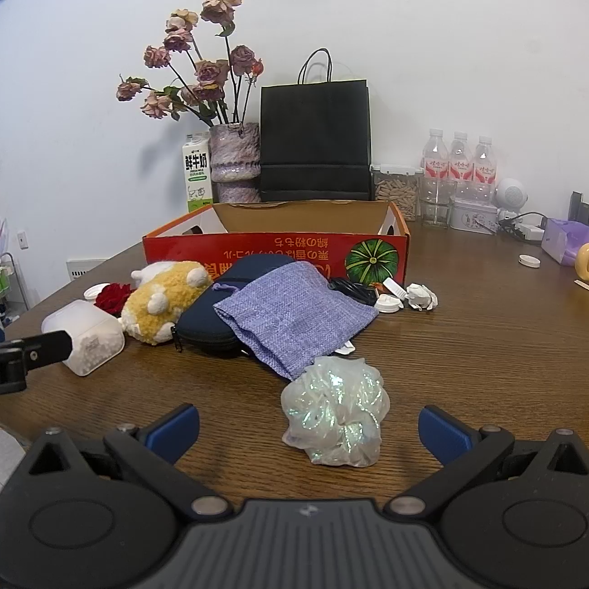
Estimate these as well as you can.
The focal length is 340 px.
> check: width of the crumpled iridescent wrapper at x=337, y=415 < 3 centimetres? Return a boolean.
false
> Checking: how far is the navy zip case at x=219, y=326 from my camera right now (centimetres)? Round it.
26 centimetres
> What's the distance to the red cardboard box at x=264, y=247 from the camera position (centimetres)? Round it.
38 centimetres
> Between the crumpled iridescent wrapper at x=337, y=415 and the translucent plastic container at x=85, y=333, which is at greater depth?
the translucent plastic container
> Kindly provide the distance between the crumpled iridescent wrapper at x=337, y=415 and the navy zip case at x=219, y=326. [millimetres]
137 millimetres
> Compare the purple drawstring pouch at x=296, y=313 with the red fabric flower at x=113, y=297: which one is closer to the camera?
the purple drawstring pouch
